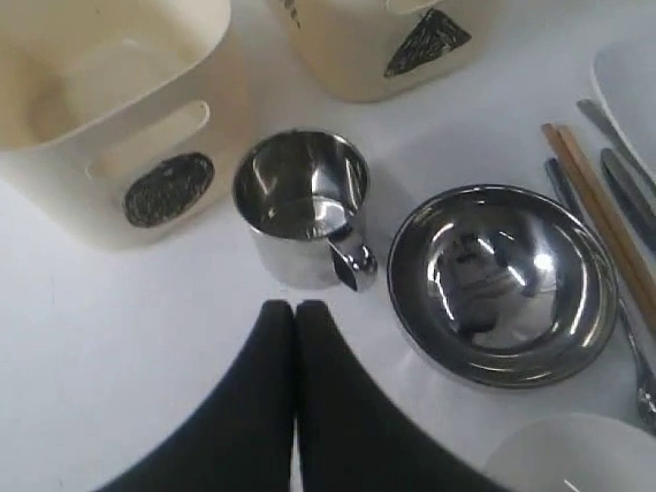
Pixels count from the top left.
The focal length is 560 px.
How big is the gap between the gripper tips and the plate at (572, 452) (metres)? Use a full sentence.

Measured at the fingertips, my distance to the plate at (572, 452) is 0.235 m.

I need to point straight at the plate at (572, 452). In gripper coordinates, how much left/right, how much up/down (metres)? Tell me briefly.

Shift 0.139 m to the right and 0.148 m down.

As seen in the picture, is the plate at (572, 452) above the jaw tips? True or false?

False.

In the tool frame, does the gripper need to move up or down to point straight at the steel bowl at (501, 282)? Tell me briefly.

You'd move down.

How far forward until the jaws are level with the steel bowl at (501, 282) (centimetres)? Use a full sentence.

Along the gripper's pointing direction, the steel bowl at (501, 282) lies ahead of the fingertips by 18.4 cm.

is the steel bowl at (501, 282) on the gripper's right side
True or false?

True.

